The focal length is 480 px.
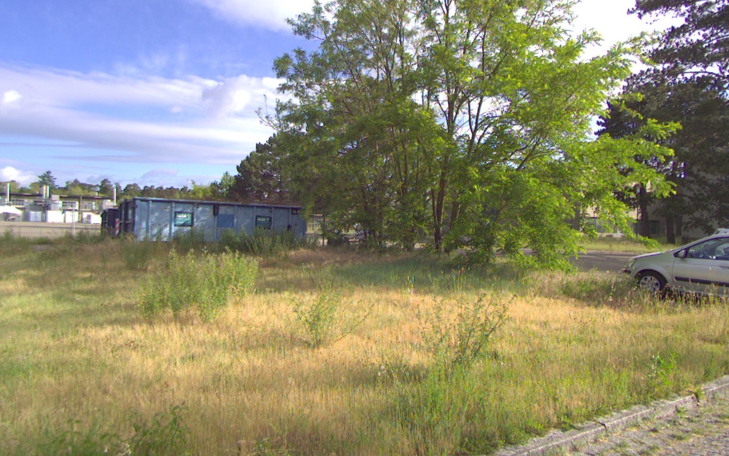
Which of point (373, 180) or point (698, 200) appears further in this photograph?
point (698, 200)

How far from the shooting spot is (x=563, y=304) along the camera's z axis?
29.8 feet

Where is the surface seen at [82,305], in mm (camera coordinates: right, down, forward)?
(-4444, 1170, 7335)

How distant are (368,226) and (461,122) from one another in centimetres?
426

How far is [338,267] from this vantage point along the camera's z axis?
1183cm

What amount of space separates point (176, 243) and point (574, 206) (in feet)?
38.8

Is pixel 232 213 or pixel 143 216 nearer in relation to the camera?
pixel 143 216

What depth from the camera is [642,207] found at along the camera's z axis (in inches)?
2196

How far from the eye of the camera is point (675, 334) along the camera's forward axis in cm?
652

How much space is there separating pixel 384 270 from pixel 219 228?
7.97 m

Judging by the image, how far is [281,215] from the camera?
18.5 metres

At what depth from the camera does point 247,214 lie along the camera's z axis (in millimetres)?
17673

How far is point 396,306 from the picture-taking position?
8.44 m

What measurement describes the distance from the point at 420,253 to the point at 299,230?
7.28 m

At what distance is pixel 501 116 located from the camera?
11227 mm

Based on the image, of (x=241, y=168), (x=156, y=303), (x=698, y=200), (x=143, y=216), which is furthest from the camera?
(x=241, y=168)

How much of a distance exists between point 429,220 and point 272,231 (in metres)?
5.10

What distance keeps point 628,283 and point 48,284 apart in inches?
453

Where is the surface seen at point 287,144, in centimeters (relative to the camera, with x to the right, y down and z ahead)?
(-245, -253, 1512)

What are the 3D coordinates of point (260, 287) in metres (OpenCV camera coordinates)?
(-2.07, 1.13, 9.37)

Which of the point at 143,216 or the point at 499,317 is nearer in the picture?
the point at 499,317

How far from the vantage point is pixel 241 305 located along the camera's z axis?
7.63 meters

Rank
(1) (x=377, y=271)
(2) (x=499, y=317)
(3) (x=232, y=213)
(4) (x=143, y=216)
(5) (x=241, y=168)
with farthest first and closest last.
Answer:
(5) (x=241, y=168)
(3) (x=232, y=213)
(4) (x=143, y=216)
(1) (x=377, y=271)
(2) (x=499, y=317)
